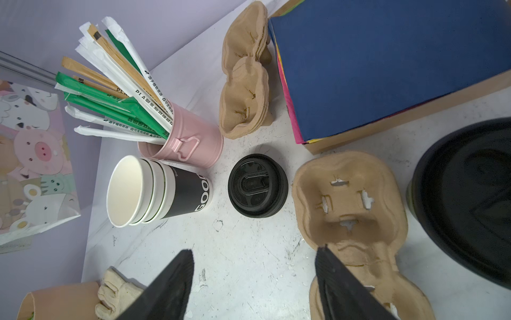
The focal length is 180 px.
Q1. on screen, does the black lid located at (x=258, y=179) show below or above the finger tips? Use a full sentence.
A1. The black lid located at (x=258, y=179) appears above the finger tips in the picture.

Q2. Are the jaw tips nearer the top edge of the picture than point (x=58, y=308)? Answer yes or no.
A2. Yes.

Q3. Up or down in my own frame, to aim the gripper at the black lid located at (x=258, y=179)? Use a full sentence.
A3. To aim directly at the black lid located at (x=258, y=179), the end effector must shift, in its own frame, down.

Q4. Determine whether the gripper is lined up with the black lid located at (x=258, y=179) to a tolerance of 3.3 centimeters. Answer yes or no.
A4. No.

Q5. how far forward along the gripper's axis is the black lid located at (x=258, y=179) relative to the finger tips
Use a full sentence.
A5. In the gripper's forward direction, the gap from the tips to the black lid located at (x=258, y=179) measures 15.7 centimeters.

